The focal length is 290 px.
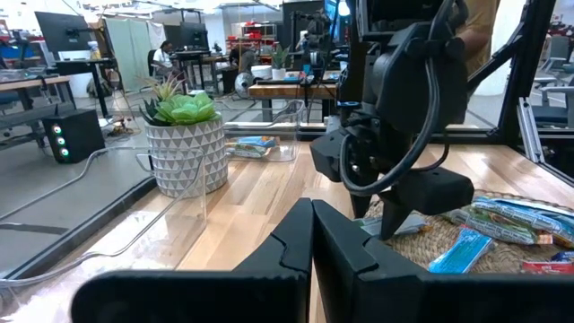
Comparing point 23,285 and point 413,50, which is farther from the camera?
point 23,285

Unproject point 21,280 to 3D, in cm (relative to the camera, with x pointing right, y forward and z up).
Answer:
(-30.0, 32.2, -13.0)

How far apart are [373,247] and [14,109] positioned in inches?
181.69

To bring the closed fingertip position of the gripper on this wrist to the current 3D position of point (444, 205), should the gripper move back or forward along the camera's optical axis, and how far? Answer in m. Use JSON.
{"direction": "forward", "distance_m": 0.141}

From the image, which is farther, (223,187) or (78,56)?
(78,56)

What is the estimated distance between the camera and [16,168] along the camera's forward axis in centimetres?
317.5

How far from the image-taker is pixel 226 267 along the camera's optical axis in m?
0.341

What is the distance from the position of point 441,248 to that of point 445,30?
0.859 feet

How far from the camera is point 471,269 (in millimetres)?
309

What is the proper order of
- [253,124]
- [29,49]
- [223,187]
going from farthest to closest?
[29,49]
[253,124]
[223,187]

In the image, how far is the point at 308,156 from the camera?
2.198 feet

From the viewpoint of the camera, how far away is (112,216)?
17.56 inches

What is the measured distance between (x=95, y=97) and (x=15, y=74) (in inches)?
66.45

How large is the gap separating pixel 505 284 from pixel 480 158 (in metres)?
0.700

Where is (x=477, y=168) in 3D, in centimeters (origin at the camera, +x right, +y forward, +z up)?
(37.7, 57.5, -0.8)

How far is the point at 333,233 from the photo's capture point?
0.250 feet

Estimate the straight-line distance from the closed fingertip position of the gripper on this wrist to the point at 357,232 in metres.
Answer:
0.034

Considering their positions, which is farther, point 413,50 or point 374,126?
point 374,126

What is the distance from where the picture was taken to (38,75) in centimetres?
330.1

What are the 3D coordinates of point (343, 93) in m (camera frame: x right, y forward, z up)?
(0.128, 0.674, 0.163)

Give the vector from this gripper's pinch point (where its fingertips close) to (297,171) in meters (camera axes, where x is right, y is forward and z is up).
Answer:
(0.007, 0.481, 0.004)

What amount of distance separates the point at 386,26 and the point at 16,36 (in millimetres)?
4984

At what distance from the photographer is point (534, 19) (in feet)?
1.926

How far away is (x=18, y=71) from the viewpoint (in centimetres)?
325.3

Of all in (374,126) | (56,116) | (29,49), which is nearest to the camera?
(374,126)

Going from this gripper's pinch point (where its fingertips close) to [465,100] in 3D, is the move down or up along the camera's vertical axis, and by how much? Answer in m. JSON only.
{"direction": "up", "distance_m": 0.064}

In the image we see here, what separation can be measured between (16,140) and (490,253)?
4.628 metres
